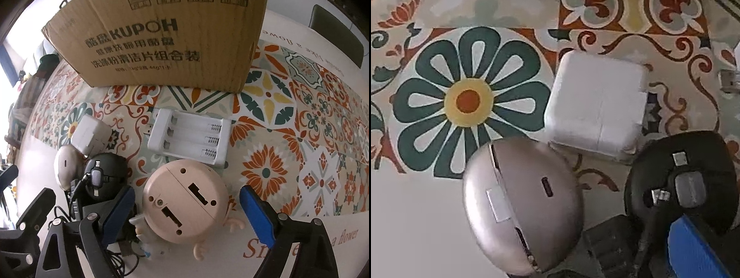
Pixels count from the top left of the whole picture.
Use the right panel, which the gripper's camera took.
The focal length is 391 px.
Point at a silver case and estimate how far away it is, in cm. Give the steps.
Position in the image: (522, 215)
Endpoints: (500, 139), (547, 270)
Apparent size = √((547 − 500)² + (270 − 139)²) = 139 px
Real size ≈ 6.0 cm
Depth = focal length × real size ÷ apparent size = 391 × 6.0 ÷ 139 = 16.9 cm
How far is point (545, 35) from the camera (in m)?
0.223
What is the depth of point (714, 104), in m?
0.190
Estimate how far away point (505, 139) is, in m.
0.175
